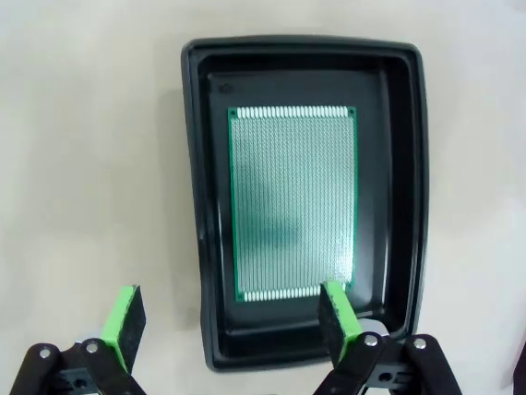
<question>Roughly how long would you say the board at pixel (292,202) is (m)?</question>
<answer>0.123 m.</answer>
